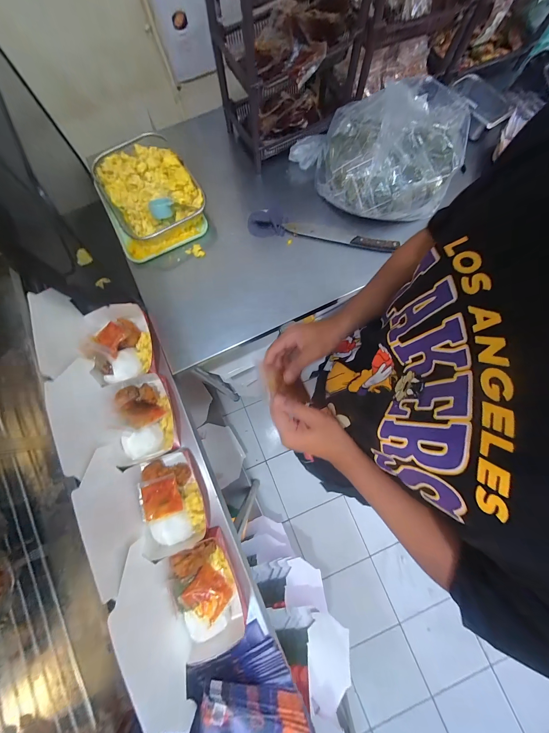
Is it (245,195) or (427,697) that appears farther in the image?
(427,697)

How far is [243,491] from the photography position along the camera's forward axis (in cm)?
118.6

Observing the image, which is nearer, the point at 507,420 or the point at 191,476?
the point at 507,420

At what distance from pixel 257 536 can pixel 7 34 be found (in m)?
1.76

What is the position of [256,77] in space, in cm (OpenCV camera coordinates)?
(-4.0, -63.8, 58.2)

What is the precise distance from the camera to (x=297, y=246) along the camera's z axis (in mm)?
671

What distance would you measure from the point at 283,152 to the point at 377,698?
2.07 m

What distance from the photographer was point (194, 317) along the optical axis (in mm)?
645

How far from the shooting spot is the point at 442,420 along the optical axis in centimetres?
22.2

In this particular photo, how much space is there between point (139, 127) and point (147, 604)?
129.7 centimetres

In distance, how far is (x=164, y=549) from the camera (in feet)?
1.69

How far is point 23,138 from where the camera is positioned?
60.7 centimetres

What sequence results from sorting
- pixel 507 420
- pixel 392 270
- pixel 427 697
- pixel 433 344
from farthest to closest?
pixel 427 697
pixel 392 270
pixel 433 344
pixel 507 420

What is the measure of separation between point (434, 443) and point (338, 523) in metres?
1.27

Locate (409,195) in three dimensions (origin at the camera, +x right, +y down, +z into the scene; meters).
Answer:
(0.298, -0.375, 0.581)

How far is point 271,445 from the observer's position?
1.34 meters

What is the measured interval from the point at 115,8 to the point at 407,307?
43.72 inches

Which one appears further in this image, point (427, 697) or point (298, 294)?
point (427, 697)

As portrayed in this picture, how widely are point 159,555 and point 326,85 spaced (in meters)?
1.17

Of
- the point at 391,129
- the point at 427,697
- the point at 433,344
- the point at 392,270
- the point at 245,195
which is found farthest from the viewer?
the point at 427,697

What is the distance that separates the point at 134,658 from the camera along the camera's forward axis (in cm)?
41.3

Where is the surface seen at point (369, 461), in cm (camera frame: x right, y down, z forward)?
(13.1, 13.1, 36.2)

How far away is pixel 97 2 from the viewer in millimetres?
672
